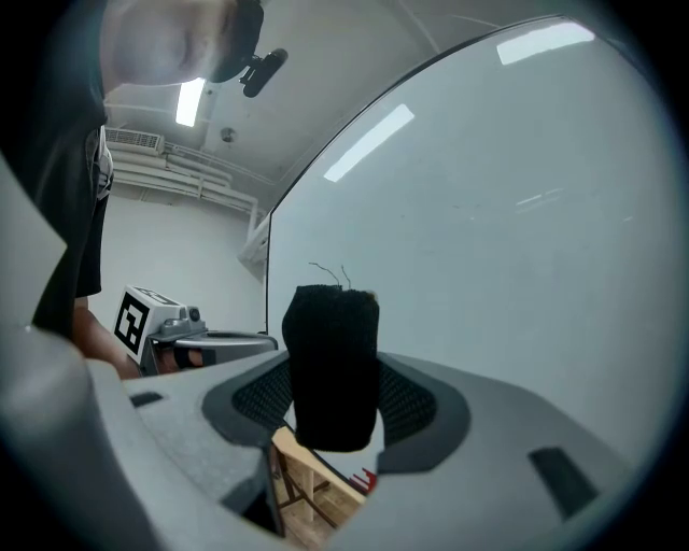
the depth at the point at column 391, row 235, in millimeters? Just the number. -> 251
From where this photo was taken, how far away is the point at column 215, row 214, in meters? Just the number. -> 2.007
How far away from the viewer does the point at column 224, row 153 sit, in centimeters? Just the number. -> 171.3
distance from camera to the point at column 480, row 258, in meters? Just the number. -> 0.155
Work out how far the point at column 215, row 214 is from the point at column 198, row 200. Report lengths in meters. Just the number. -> 0.359
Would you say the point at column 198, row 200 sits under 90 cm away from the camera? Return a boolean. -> False
